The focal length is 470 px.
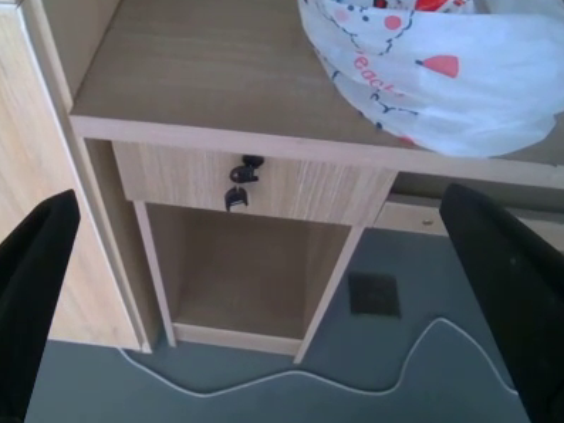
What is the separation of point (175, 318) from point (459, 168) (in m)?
0.636

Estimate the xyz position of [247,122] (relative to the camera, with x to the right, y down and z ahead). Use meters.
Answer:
(-0.032, -0.082, 0.444)

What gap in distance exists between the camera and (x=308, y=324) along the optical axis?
2.817 ft

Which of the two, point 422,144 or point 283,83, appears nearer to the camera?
point 422,144

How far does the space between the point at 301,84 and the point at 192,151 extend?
128 mm

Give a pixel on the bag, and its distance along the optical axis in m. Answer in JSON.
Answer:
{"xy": [470, 73], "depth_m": 0.378}

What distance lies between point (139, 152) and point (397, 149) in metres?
0.250

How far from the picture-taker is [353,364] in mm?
1067

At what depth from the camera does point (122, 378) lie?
958 millimetres

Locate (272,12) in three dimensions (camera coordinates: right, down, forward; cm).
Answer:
(-1.2, -22.9, 55.3)

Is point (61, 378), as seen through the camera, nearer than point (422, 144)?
No

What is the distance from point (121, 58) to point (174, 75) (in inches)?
2.42

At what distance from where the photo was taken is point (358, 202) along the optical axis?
1.754 ft

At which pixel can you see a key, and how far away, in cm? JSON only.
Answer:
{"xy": [246, 175], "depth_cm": 47.4}

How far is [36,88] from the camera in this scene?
395mm

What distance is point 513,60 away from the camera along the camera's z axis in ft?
1.220

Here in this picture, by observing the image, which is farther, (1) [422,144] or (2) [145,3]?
(2) [145,3]

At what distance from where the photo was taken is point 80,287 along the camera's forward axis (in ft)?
2.305

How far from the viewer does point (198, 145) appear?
0.448 metres
